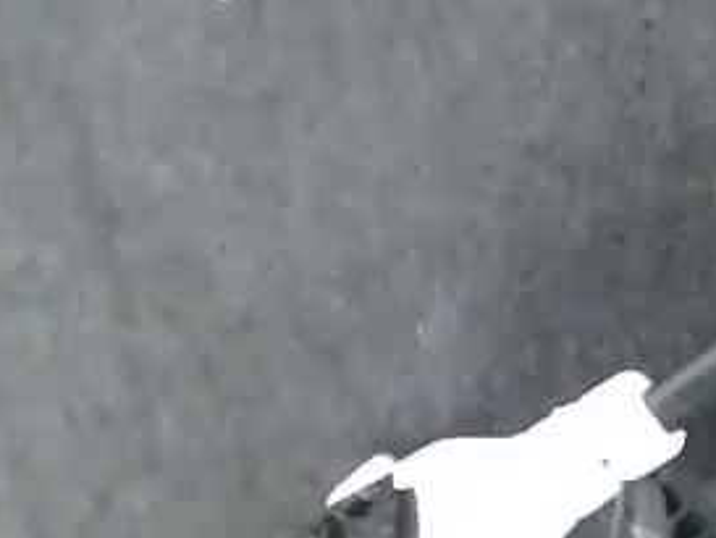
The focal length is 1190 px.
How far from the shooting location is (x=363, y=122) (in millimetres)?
128

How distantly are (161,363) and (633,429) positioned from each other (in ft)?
0.18

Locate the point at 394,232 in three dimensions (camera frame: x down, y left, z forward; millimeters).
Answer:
(-4, -4, 131)

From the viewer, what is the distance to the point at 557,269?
0.418ft

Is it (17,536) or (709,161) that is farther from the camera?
(17,536)

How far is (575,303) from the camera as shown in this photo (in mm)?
128

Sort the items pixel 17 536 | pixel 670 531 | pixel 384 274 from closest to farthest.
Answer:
pixel 670 531 → pixel 384 274 → pixel 17 536

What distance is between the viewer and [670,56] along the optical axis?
0.12 m

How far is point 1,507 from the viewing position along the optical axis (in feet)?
0.51

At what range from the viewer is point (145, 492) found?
0.15 metres

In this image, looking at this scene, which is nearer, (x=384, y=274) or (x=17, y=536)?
(x=384, y=274)

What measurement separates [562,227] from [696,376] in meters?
0.02

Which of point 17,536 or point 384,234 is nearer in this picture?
point 384,234

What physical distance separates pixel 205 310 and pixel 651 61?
57 millimetres

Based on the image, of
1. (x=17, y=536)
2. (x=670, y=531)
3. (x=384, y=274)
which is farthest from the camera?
(x=17, y=536)

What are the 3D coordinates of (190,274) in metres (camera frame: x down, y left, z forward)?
(0.001, 0.019, 0.139)

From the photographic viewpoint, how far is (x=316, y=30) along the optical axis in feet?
0.42

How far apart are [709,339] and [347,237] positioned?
0.135 ft

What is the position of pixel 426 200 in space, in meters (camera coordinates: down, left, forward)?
(-0.007, -0.007, 0.129)

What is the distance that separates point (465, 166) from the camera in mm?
127

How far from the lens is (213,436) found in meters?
0.14
